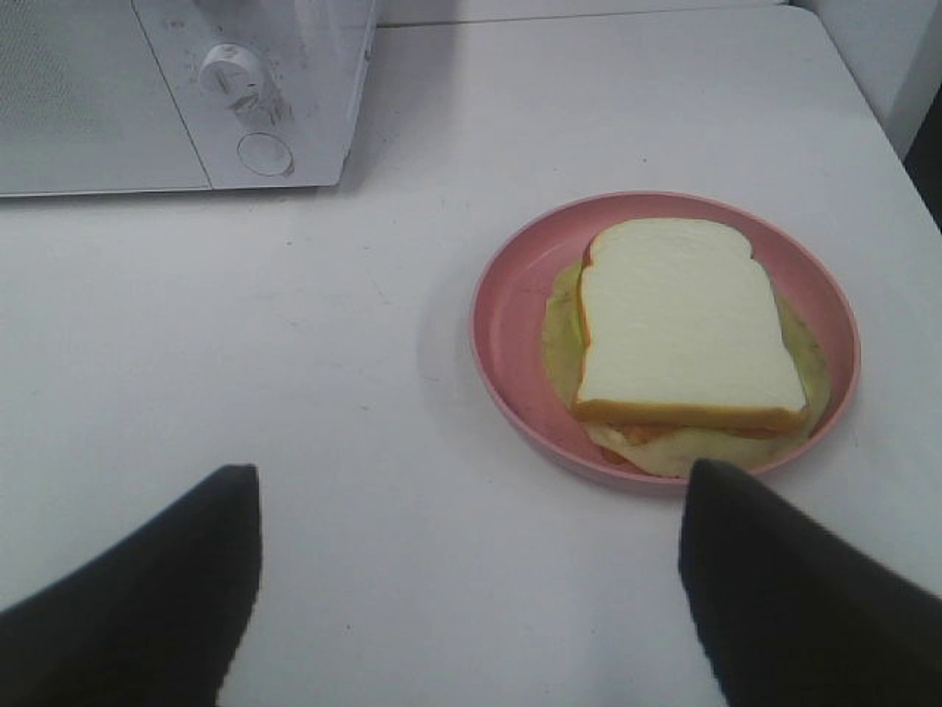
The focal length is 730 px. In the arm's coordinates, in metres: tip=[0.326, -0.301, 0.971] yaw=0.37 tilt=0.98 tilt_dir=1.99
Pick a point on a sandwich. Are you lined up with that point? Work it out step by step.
Sandwich: pixel (683, 324)
Going straight down, the gripper lands: below the picture
Offset right in the picture ~ 0.102 m
Offset up in the picture ~ 0.175 m
Picture right, in the arm's axes = (cos(yaw), sin(yaw)) = (cos(0.37), sin(0.37)) = (0.932, 0.362)
Picture up, in the arm's axes = (-sin(yaw), cos(yaw)) = (-0.362, 0.932)
Move = offset right * picture right + offset up * picture up = 0.102 * (0.932, 0.362) + 0.175 * (-0.362, 0.932) = (0.032, 0.200) m
Target = tip + move = (0.326, -0.301) + (0.032, 0.200) = (0.358, -0.101) m
Distance to move = sqrt(0.032**2 + 0.200**2) = 0.203 m
Lined up (within 0.02 m)? 0.203 >= 0.02, so no
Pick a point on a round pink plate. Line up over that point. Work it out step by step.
Round pink plate: pixel (508, 315)
Going straight down, the gripper lands: below the picture
Offset right in the picture ~ 0.012 m
Offset up in the picture ~ 0.219 m
Picture right, in the arm's axes = (cos(yaw), sin(yaw)) = (cos(0.37), sin(0.37)) = (0.932, 0.362)
Picture up, in the arm's axes = (-sin(yaw), cos(yaw)) = (-0.362, 0.932)
Move = offset right * picture right + offset up * picture up = 0.012 * (0.932, 0.362) + 0.219 * (-0.362, 0.932) = (-0.068, 0.208) m
Target = tip + move = (0.326, -0.301) + (-0.068, 0.208) = (0.258, -0.093) m
Distance to move = sqrt((-0.068)**2 + 0.208**2) = 0.219 m
Already lined up (within 0.02 m)? 0.219 >= 0.02, so no
